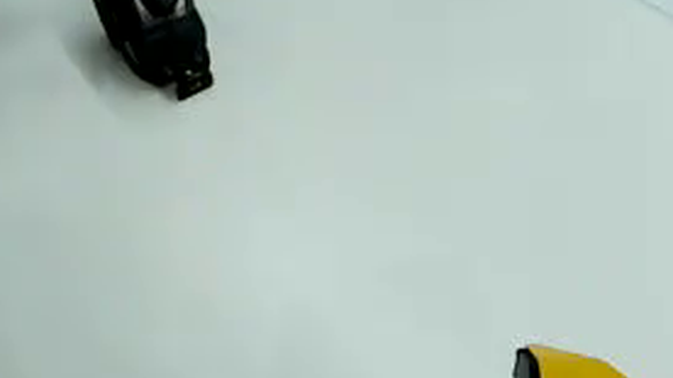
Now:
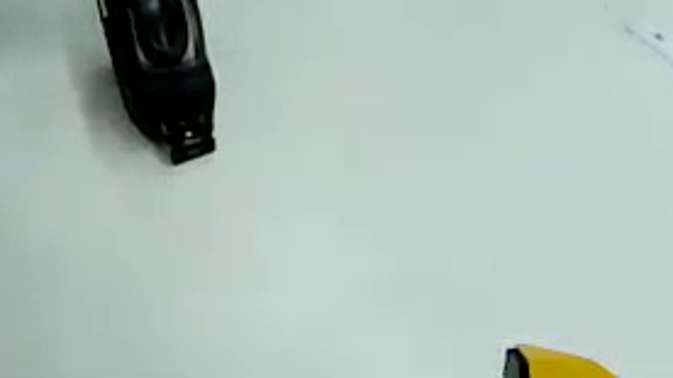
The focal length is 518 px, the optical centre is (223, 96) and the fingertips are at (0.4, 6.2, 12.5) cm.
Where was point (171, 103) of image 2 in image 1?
[170, 48]
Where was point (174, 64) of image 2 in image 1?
[169, 13]
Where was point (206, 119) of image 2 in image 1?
[203, 57]
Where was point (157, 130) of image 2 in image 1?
[160, 73]
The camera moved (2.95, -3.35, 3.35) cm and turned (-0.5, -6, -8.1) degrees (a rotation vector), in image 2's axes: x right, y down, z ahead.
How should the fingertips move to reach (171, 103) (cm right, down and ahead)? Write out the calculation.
Same point in image 1: (170, 48)
Lens distortion: small
Corrected for the turn = (170, 48) rotated by (0.5, 6, 8.1) degrees = (232, 41)
Disparity in y = 41 − 103 = -62 px
Pixels from centre = 41 − 96 = -55 px
Depth = (focal length × move down − pixels from centre × move ahead) / disparity = (518 × (-3.35) − (-55) × 3.35) / (-62) = (-1735.3 − (-184.25)) / (-62) = -1551.05 / (-62) = 25.0 cm
Right of the camera = (x − centre x) × depth / focal length = (171 − 223) × 25.0 / 518 = -2.5 cm
Down from the camera = (y − centre y) × depth / focal length = (103 − 96) × 25.0 / 518 = 0.3 cm
From the fingertips = (right, down, depth) − fingertips = (-2.5, 0.3, 25.0) − (0.4, 6.2, 12.5) = (-2.9, -5.9, 12.5) cm
Would closing now pinch that exact spot? no
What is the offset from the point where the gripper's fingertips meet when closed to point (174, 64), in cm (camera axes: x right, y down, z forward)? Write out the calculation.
Same point in image 1: (169, 13)
Lens distortion: small
Corrected for the turn = (169, 13) rotated by (0.5, 6, 8.1) degrees = (236, 6)
Disparity in x = 236 − 174 = 62 px
Pixels from centre = 236 − 223 = 13 px
Depth = (focal length × move right − pixels from centre × move ahead) / disparity = (518 × 2.95 − 13 × 3.35) / 62 = (1528.1 − 43.55) / 62 = 1484.55 / 62 = 23.9 cm
Right of the camera = (x − centre x) × depth / focal length = (174 − 223) × 23.9 / 518 = -2.3 cm
Down from the camera = (y − centre y) × depth / focal length = (64 − 96) × 23.9 / 518 = -1.5 cm
From the fingertips = (right, down, depth) − fingertips = (-2.3, -1.5, 23.9) − (0.4, 6.2, 12.5) = (-2.7, -7.7, 11.4) cm
Would closing now pinch that exact spot? no
